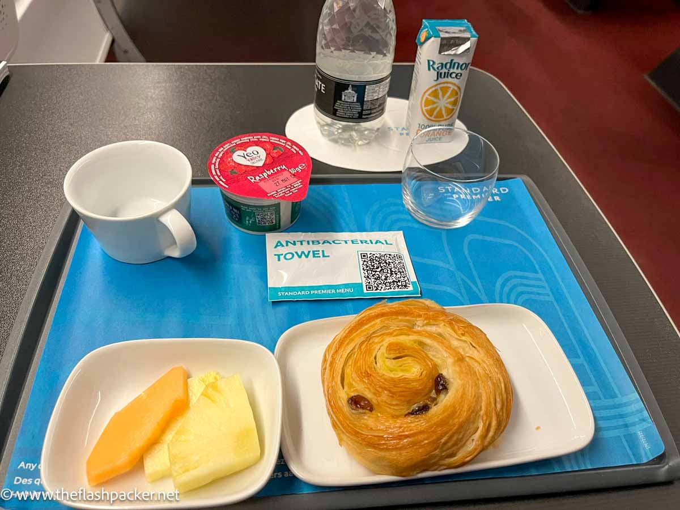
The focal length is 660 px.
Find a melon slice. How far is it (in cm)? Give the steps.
Location: (137, 426)
Opposite edges: (88, 482), (185, 370)
Span in the image = sqrt((185 - 88)^2 + (482 - 370)^2) = 148 px
True span: about 7.7 cm
Distance from the camera = focal length * true span / span in the image = 660 * 7.7 / 148 = 34.3 cm
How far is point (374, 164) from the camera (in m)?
0.54
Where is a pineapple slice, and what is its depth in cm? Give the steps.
Location: (214, 436)
Opposite edges: (183, 491), (242, 383)
Span in the image = sqrt((242 - 183)^2 + (491 - 383)^2) = 123 px
True span: about 6.3 cm
Distance from the camera = focal length * true span / span in the image = 660 * 6.3 / 123 = 33.8 cm
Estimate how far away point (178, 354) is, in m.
0.38
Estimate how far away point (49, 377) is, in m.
0.39
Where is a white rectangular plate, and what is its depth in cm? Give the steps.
Location: (527, 426)
Opposite edges: (285, 410), (582, 388)
Span in the image = sqrt((582 - 285)^2 + (410 - 388)^2) = 298 px
True span: about 17.3 cm
Distance from the camera = focal length * true span / span in the image = 660 * 17.3 / 298 = 38.3 cm
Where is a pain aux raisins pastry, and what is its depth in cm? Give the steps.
Location: (415, 389)
Opposite edges: (322, 363), (509, 413)
Span in the image = sqrt((509 - 322)^2 + (413 - 363)^2) = 194 px
True span: about 10.4 cm
Distance from the camera = focal length * true span / span in the image = 660 * 10.4 / 194 = 35.4 cm
